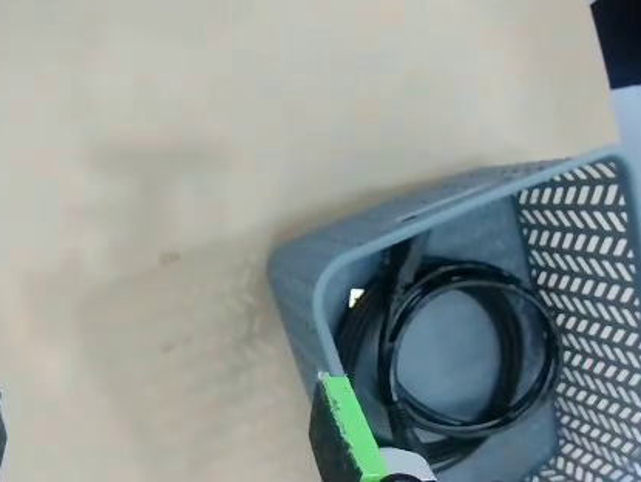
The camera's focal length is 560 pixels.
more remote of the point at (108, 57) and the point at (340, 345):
the point at (340, 345)
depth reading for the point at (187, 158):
13.6 in
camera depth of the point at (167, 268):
13.7 in
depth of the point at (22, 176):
12.3 in
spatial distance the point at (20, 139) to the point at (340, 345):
9.9 in
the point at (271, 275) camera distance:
14.3 in
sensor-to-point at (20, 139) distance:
12.2 in
